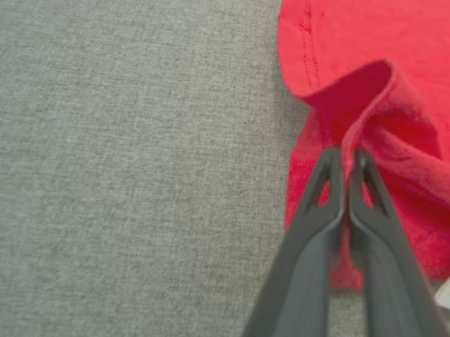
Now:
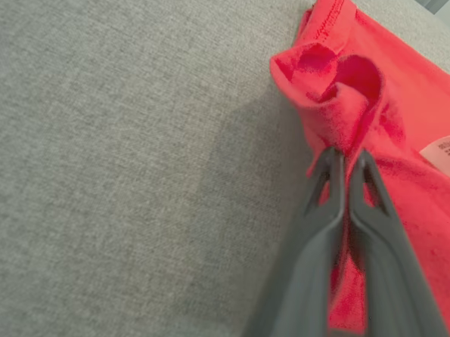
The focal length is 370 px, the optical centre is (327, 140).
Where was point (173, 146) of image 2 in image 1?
[244, 125]
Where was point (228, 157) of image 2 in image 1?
[296, 120]
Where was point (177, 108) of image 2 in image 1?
[237, 92]
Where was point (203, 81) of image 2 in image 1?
[254, 61]
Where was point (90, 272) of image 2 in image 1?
[206, 248]
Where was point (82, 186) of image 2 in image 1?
[178, 179]
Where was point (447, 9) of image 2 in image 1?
out of view
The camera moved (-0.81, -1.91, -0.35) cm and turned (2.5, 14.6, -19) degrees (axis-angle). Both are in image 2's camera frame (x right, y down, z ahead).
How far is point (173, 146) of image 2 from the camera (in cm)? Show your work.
In image 1: (244, 125)
Lens distortion: small
Without the rotation = (244, 125) rotated by (-2.5, -14.6, 19) degrees = (147, 95)
Shift in y = 95 − 146 = -51 px
Pixels from centre = 95 − 140 = -45 px
Depth = (focal length × move down − pixels from centre × move ahead) ÷ shift = (370 × (-1.91) − (-45) × (-0.35)) ÷ (-51) = (-706.7 − 15.75) ÷ (-51) = -722.45 ÷ (-51) = 14.2 cm
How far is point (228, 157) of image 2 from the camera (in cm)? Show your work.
In image 1: (296, 120)
Lens distortion: small
Without the rotation = (296, 120) rotated by (-2.5, -14.6, 19) degrees = (205, 110)
Shift in y = 110 − 157 = -47 px
Pixels from centre = 110 − 140 = -30 px
Depth = (focal length × move down − pixels from centre × move ahead) ÷ shift = (370 × (-1.91) − (-30) × (-0.35)) ÷ (-47) = (-706.7 − 10.5) ÷ (-47) = -717.2 ÷ (-47) = 15.3 cm
